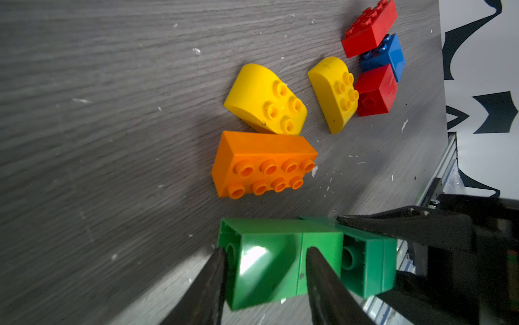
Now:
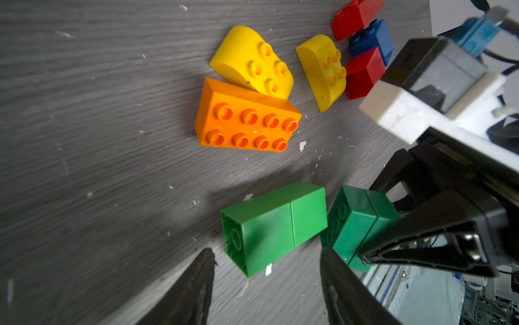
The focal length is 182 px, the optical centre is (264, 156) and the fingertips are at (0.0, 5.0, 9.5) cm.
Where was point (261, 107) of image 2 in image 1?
[279, 156]
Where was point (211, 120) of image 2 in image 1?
[231, 177]
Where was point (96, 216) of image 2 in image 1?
[122, 277]
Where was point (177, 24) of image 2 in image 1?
[191, 69]
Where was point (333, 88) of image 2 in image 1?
[346, 113]
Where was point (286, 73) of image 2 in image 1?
[301, 109]
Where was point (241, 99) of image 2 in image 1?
[260, 153]
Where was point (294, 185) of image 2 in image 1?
[308, 220]
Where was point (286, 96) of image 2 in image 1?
[300, 130]
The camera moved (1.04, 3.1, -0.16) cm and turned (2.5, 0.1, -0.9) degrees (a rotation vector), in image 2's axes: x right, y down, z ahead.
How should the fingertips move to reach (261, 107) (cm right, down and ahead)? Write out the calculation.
Same point in image 1: (279, 156)
Lens distortion: small
Without the rotation = (279, 156) rotated by (-2.5, -0.1, 0.9) degrees = (279, 164)
Parallax in y = 164 - 107 = 57 px
Pixels from centre = 164 - 156 = 8 px
Depth = (focal length * move down - pixels from centre * move ahead) / parallax = (182 * 3.1 - 8 * (-0.16)) / 57 = (564.2 - (-1.28)) / 57 = 565.48 / 57 = 9.9 cm
Right of the camera ~ -0.1 cm
Down from the camera ~ -2.5 cm
From the fingertips = (right, down, depth) - fingertips = (-0.1, -2.5, 9.9) - (0.0, 5.0, 9.5) = (-0.1, -7.5, 0.4) cm
Between the fingers? no
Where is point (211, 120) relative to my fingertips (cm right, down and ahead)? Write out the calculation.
Same point in image 1: (231, 177)
Lens distortion: small
Without the rotation = (231, 177) rotated by (-2.5, -0.1, 0.9) degrees = (230, 185)
Parallax in y = 185 - 120 = 65 px
Pixels from centre = 185 - 156 = 29 px
Depth = (focal length * move down - pixels from centre * move ahead) / parallax = (182 * 3.1 - 29 * (-0.16)) / 65 = (564.2 - (-4.64)) / 65 = 568.84 / 65 = 8.8 cm
Right of the camera = (x - centre x) * depth / focal length = (211 - 264) * 8.8 / 182 = -2.6 cm
Down from the camera = (y - centre y) * depth / focal length = (120 - 156) * 8.8 / 182 = -1.7 cm
From the fingertips = (right, down, depth) - fingertips = (-2.6, -1.7, 8.8) - (0.0, 5.0, 9.5) = (-2.6, -6.7, -0.7) cm
Between the fingers? no
